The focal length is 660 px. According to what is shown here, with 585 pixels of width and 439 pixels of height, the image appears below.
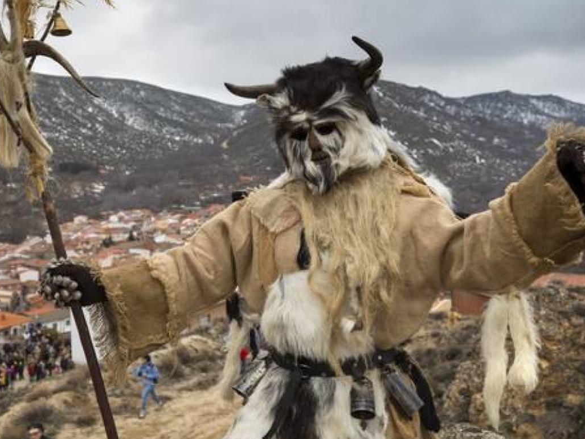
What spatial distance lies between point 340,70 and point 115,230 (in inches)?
2482

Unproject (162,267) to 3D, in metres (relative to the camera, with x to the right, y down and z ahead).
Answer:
(-0.56, 0.21, 2.82)

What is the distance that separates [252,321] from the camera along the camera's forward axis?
3.21m

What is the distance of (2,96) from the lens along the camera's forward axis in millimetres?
2650

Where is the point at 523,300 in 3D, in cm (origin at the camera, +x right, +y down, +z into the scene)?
(92, 32, 266)

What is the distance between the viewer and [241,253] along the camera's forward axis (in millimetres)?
2923

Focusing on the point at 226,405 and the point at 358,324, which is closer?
the point at 358,324

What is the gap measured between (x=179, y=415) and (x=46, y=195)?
10170 millimetres

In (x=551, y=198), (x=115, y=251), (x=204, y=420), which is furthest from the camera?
(x=115, y=251)

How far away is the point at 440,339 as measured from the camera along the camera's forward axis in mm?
11752

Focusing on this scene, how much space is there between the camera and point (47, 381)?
16.7 m

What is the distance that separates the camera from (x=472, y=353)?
363 inches

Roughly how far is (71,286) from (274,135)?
1057mm

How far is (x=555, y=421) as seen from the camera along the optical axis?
256 inches

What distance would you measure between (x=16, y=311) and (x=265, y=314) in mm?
40093

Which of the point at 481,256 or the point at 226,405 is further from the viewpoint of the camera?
the point at 226,405

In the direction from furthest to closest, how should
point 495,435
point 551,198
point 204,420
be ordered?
point 204,420 → point 495,435 → point 551,198

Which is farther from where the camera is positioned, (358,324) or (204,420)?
(204,420)

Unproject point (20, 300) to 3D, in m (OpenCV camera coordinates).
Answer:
(-17.17, 5.09, 41.02)

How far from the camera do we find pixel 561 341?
714cm

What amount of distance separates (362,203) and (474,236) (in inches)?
19.7

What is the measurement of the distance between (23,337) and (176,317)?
31.2 m

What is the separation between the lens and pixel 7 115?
2623 mm
